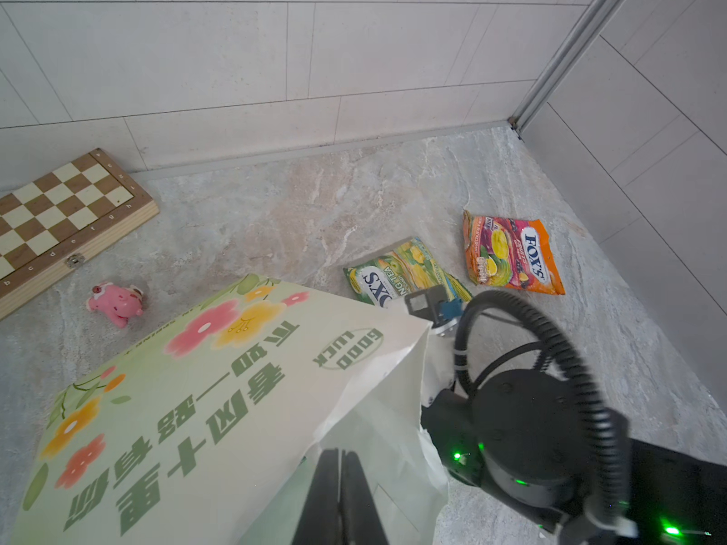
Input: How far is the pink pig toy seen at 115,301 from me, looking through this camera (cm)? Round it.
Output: 33
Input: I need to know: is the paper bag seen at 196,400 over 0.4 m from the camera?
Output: Nope
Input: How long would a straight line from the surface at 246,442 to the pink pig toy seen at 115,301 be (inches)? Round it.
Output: 13
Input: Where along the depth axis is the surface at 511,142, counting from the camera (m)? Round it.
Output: 0.71
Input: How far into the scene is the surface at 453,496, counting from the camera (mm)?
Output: 359
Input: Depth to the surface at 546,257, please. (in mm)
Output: 548
